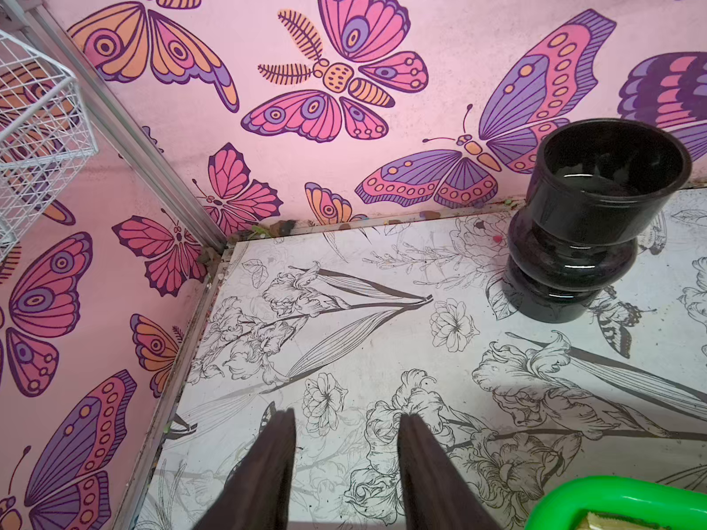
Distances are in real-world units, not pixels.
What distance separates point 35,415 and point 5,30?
0.384m

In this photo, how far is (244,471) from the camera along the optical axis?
70 mm

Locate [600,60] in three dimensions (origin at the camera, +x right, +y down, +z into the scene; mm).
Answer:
(265, -205, 320)

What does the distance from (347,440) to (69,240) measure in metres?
0.395

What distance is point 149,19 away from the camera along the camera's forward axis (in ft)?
1.074

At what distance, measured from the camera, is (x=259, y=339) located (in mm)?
416

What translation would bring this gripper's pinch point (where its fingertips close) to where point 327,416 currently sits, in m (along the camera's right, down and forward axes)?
(-0.029, 0.112, 0.243)

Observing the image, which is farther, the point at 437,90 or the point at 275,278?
the point at 275,278

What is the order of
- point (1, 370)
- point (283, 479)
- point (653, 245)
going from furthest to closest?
point (653, 245) > point (1, 370) > point (283, 479)

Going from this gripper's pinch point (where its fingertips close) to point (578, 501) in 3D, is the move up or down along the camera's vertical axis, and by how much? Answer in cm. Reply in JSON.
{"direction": "down", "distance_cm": 8.6}

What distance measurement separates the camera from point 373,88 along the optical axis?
366 mm

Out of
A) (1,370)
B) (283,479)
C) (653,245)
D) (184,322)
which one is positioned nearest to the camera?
(283,479)

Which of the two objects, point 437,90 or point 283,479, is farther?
point 437,90

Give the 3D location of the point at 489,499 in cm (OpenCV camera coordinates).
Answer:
(12.2, 19.6, 27.1)

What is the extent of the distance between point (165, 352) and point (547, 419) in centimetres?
51.5

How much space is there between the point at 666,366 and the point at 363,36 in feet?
1.449

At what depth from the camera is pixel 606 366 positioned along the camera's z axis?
30.5cm

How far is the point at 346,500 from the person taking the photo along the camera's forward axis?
293 millimetres

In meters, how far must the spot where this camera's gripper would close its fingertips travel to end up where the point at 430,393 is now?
0.262

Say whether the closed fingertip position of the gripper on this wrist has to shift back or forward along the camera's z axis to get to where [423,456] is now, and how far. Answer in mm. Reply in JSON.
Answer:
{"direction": "back", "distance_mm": 18}

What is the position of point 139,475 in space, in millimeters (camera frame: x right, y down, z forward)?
(-281, 259, 388)

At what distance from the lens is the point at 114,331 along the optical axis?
392mm

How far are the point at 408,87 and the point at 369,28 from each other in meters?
0.075

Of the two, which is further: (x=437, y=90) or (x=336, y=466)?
(x=437, y=90)

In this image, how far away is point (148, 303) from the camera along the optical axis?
1.461 feet

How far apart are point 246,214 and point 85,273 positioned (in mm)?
243

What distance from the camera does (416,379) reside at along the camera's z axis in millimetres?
340
